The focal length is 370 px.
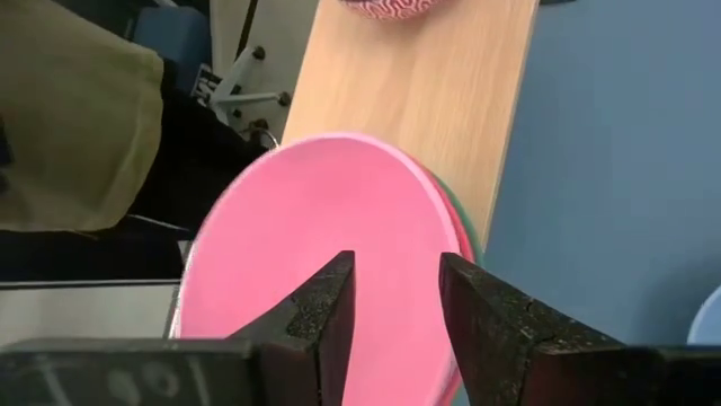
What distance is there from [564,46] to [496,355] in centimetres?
39.6

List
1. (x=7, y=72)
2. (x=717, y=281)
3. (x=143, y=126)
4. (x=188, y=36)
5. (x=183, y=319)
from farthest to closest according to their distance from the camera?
(x=188, y=36) > (x=143, y=126) > (x=7, y=72) > (x=717, y=281) > (x=183, y=319)

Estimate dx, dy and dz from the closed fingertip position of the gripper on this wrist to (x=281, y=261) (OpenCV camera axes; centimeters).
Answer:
(-5.9, 1.5, 10.4)

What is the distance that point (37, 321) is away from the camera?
2562 mm

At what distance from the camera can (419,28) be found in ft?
0.92

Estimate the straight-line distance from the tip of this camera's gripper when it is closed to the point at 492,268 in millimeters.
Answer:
278

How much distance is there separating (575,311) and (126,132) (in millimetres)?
745

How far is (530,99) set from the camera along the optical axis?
0.37 m

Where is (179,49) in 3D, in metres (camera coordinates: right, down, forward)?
(-0.782, -0.663, 1.524)

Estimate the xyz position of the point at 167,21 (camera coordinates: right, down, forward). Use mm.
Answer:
(-871, -812, 1588)

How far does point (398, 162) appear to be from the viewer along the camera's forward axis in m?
0.16

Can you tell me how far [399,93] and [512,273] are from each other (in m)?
0.20

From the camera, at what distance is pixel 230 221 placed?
197mm

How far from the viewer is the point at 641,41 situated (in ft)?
1.08

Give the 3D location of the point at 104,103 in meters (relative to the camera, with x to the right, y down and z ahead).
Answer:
(-0.453, -0.177, 0.624)

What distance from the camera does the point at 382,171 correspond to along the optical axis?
0.568 ft

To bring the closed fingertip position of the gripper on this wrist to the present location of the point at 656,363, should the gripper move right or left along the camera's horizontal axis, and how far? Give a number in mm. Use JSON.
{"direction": "right", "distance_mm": 18}

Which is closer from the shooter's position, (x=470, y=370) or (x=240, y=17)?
(x=470, y=370)

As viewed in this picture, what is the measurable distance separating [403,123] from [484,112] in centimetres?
5.9

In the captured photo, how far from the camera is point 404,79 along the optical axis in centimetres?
27.8

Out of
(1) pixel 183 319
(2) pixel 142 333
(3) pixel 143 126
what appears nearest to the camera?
(1) pixel 183 319

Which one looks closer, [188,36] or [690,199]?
[690,199]

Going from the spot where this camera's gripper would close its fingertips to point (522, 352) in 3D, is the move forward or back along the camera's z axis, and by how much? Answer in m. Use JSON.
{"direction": "back", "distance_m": 0.050}

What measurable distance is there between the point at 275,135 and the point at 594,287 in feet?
5.86

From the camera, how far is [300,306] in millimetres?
70

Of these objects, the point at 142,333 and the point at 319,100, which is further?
the point at 142,333

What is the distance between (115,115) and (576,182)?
28.59 inches
